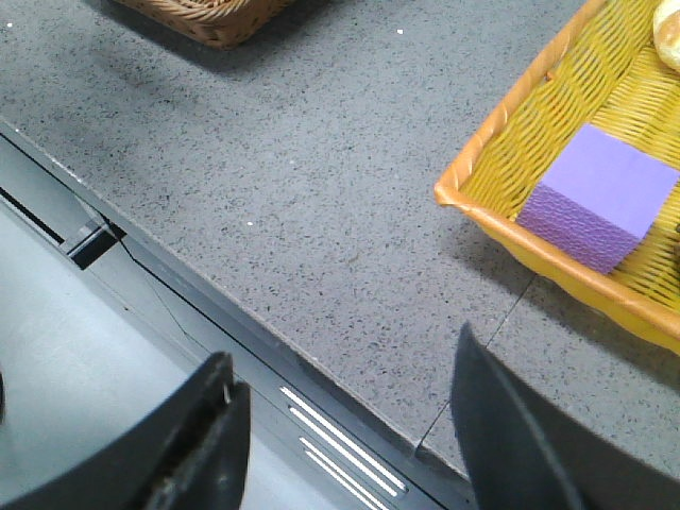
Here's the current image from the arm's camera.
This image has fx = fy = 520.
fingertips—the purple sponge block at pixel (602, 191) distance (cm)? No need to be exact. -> 23 cm.
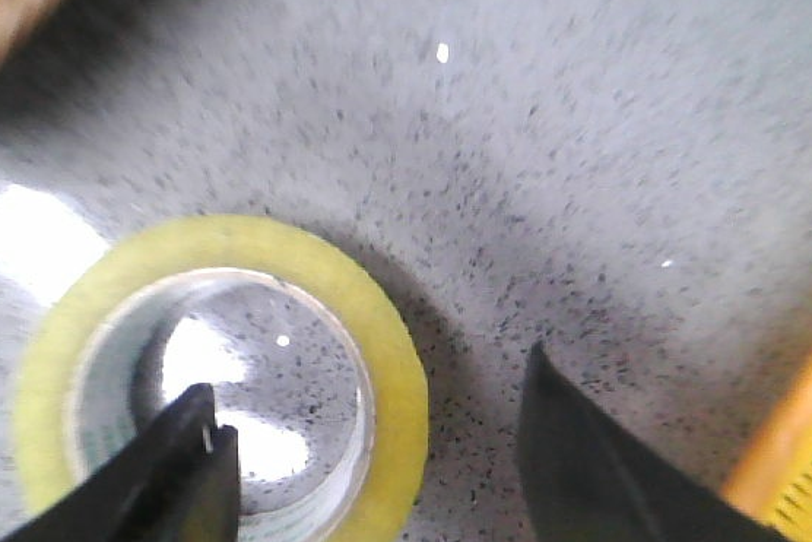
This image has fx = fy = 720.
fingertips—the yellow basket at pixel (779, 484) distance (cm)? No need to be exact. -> 13 cm.
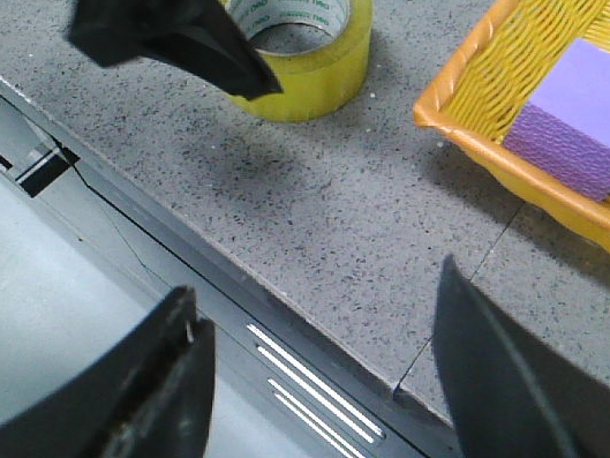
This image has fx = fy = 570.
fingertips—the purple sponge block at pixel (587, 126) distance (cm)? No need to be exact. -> 22 cm.
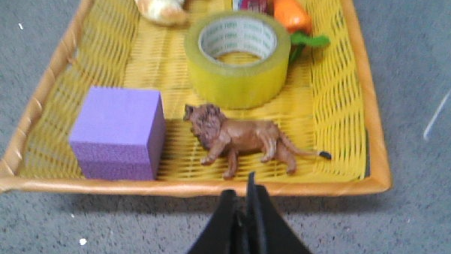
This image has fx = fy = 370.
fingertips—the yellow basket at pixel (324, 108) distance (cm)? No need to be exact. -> 26 cm.
